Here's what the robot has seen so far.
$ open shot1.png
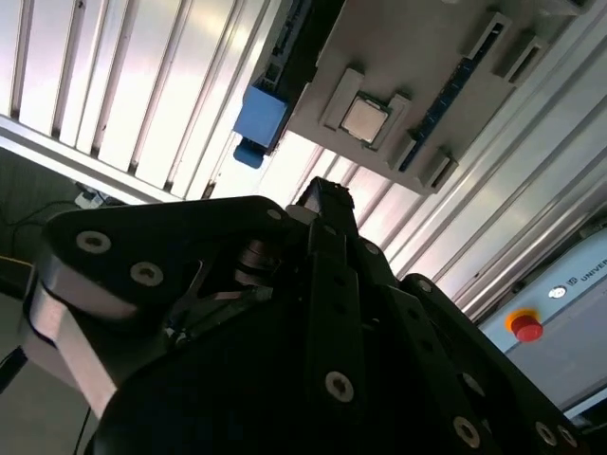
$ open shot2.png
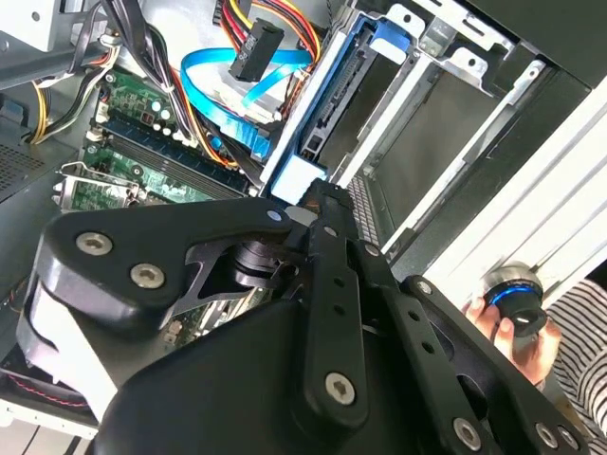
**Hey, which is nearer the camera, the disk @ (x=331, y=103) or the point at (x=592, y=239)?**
The disk @ (x=331, y=103)

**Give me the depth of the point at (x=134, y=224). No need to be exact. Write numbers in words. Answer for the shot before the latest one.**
Three inches

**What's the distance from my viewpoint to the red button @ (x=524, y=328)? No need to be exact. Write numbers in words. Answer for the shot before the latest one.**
Sixteen inches

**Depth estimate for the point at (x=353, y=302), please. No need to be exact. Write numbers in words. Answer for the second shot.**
Three inches

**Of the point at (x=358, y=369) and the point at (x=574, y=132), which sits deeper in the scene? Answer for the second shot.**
The point at (x=574, y=132)

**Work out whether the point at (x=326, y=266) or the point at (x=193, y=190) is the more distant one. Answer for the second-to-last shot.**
The point at (x=193, y=190)

